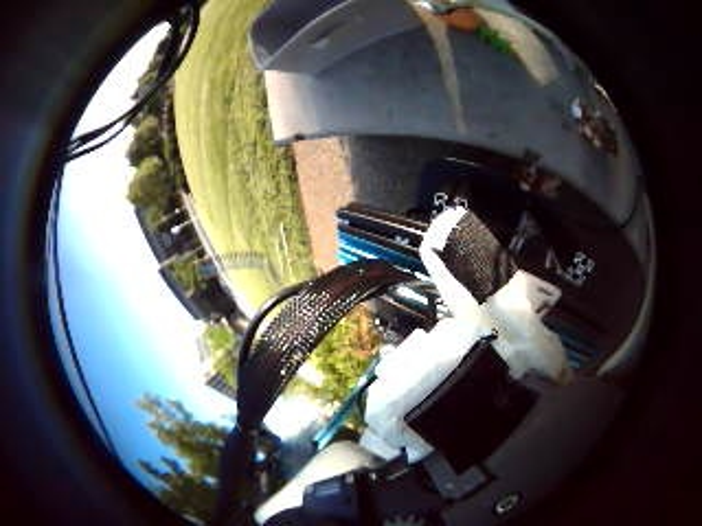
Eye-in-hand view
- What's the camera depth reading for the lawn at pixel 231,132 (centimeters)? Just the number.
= 155.4
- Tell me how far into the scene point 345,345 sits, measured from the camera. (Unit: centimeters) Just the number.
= 169.3
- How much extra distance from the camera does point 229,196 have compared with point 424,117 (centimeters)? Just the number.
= 245.0
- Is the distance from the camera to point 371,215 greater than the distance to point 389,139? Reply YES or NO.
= NO.
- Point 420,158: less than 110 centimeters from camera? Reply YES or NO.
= YES.
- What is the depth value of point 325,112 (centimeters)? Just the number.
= 36.2
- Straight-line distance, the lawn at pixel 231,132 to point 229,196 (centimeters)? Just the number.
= 147.2
